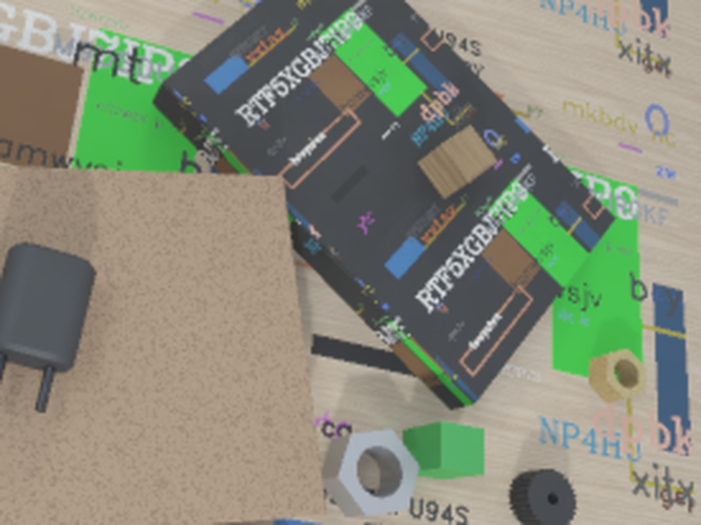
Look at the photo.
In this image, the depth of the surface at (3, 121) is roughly 38.7 cm.
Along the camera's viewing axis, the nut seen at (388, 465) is 41.9 cm out.
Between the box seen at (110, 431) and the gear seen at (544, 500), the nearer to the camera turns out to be the box.
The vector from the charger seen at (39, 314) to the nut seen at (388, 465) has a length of 19.9 cm.
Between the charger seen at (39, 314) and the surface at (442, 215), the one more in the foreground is the charger seen at (39, 314).
